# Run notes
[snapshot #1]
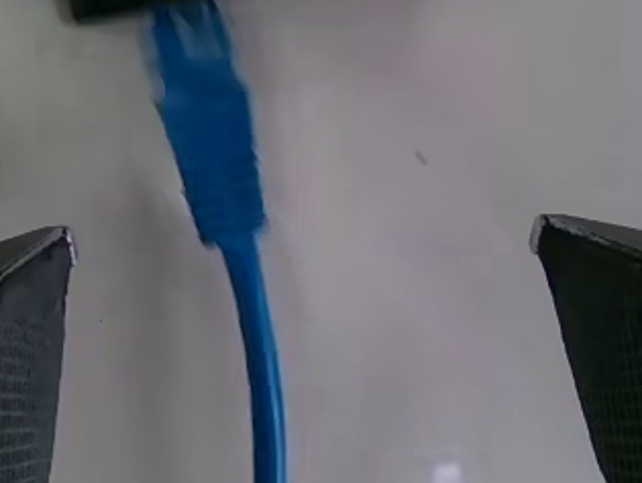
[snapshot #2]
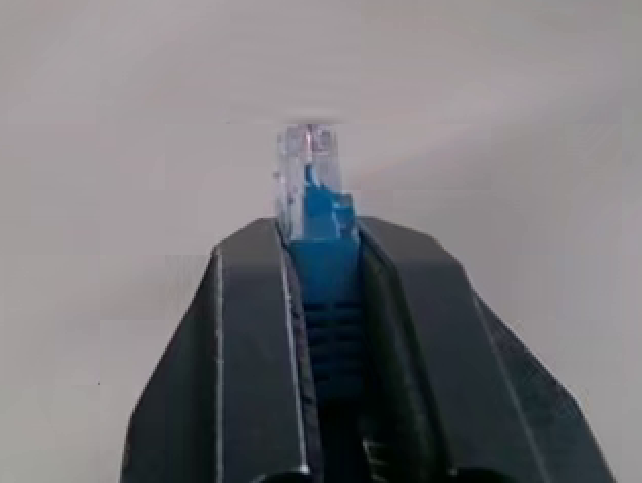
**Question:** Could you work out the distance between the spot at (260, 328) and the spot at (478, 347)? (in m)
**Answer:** Around 0.02 m.

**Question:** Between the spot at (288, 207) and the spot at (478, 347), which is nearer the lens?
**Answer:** The spot at (478, 347).

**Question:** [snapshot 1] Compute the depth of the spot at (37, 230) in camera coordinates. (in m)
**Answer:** Around 0.09 m.

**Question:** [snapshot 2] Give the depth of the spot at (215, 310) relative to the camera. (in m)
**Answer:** Around 0.07 m.

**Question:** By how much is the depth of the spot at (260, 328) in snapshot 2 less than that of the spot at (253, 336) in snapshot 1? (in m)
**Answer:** 0.04 m.

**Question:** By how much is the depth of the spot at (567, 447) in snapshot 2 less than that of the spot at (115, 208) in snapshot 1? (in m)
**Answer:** 0.05 m.

